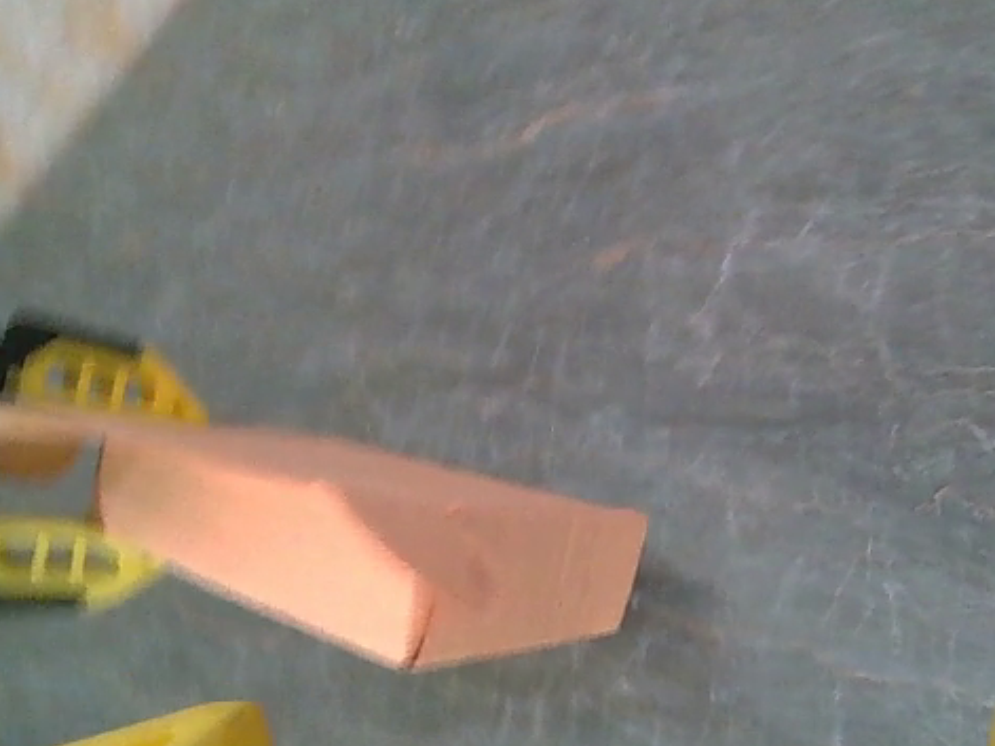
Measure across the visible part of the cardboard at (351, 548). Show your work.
Physical span ~ 19.2 cm
Edge pixels: (3, 463), (622, 615)
Span in the image = sqrt((622 - 3)**2 + (615 - 463)**2) = 637 px
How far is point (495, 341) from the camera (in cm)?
40.4
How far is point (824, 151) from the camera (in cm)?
37.9
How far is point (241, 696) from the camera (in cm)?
37.0
